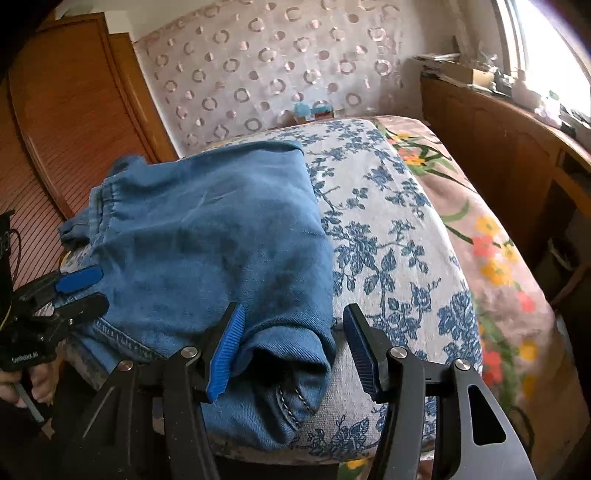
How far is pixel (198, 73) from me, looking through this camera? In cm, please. roughly 120.4 centimeters
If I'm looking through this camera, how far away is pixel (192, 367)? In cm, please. roughly 6.6 centimeters
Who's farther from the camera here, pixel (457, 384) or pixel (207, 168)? pixel (207, 168)
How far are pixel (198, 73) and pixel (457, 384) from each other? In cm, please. roughly 198.0 centimeters
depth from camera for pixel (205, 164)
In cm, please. roughly 22.4 centimeters
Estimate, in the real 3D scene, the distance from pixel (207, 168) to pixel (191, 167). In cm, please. roughly 2.1 centimeters
